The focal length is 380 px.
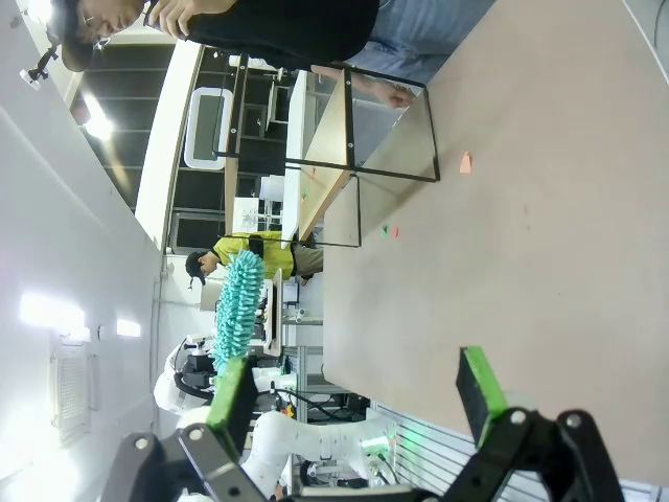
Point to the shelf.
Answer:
[326, 157]

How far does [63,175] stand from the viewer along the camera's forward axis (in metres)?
2.36

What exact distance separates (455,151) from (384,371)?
47.4 cm

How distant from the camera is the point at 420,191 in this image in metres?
0.66

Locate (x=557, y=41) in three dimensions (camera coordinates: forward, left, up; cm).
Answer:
(32.0, -25.1, 24.5)

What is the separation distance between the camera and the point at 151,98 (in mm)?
4838

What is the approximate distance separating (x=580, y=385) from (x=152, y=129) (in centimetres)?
581.8

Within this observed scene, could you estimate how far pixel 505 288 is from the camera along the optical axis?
0.43m

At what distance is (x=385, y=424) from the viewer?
1.04 meters

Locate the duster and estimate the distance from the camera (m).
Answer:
(237, 307), 0.771 m

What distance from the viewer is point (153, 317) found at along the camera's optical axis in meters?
4.93

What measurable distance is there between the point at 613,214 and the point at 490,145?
222mm

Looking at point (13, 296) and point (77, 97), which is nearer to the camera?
point (13, 296)

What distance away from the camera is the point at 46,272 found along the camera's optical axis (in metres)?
2.19

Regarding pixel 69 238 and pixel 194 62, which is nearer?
pixel 69 238

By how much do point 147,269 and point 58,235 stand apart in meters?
2.52

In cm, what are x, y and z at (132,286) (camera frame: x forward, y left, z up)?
(420.3, 253.5, -34.5)

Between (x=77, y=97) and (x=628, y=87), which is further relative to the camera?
(x=77, y=97)

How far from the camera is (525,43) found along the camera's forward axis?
37.5 centimetres
